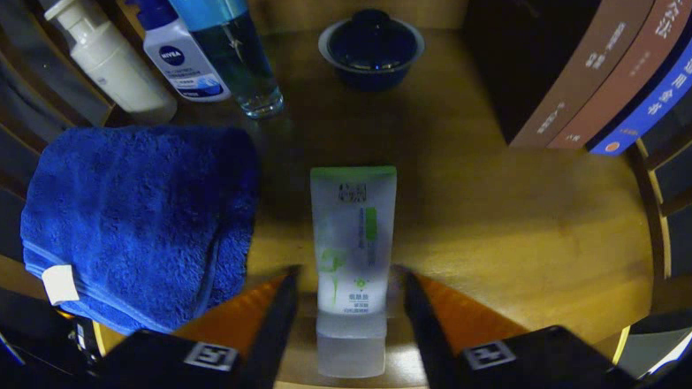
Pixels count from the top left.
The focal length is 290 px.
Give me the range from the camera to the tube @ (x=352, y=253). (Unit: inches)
6.4 inches
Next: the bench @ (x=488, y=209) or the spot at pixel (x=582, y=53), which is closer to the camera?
the spot at pixel (x=582, y=53)
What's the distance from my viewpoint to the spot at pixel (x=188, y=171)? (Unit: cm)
14.1 centimeters
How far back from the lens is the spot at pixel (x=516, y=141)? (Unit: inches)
7.2 inches
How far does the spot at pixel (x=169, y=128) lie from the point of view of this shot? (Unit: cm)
15.7 centimeters
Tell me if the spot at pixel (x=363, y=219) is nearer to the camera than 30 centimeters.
yes
